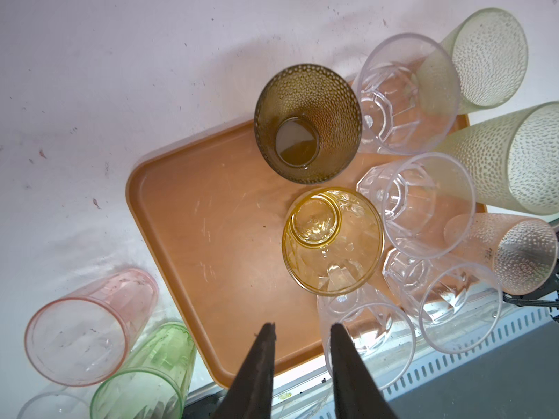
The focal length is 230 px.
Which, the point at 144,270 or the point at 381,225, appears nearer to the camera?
the point at 381,225

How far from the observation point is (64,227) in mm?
269

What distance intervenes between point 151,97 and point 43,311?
19.4 cm

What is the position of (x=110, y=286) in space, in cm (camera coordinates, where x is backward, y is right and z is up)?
(-22.5, -14.8, -6.4)

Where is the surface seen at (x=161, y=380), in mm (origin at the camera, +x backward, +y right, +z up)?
(-223, -103, -143)

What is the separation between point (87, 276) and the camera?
27.8 cm

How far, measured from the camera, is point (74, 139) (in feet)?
0.840

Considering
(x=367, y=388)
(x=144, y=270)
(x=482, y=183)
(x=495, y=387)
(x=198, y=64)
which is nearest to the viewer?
(x=367, y=388)

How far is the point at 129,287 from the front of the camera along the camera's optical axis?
237mm

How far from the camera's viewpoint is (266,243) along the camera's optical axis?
27.4cm

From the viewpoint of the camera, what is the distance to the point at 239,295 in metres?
0.283

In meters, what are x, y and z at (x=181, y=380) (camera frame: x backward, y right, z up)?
(-0.230, -0.089, -0.148)

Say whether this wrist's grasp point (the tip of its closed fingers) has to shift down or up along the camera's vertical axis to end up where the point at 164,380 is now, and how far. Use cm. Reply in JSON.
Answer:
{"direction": "down", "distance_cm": 9.3}

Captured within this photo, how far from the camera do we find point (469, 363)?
310 millimetres

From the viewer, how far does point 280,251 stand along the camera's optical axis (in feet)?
0.906

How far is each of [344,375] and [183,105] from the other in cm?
26.4

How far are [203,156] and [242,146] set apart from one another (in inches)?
1.66

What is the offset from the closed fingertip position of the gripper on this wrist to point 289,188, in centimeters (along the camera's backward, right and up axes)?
(-17.1, 0.4, 7.2)

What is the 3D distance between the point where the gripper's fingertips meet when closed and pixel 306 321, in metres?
0.214

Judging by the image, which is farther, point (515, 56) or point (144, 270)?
point (144, 270)

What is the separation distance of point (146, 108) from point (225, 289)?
0.655ft

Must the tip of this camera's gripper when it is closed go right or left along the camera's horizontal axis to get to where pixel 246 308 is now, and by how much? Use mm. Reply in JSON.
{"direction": "left", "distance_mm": 46}

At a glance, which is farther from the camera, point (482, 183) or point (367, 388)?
point (482, 183)

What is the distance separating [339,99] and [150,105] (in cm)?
19.4

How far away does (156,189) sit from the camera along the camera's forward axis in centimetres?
26.2

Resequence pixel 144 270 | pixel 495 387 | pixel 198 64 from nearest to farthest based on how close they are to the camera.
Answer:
pixel 198 64 → pixel 144 270 → pixel 495 387

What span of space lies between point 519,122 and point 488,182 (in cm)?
4.3
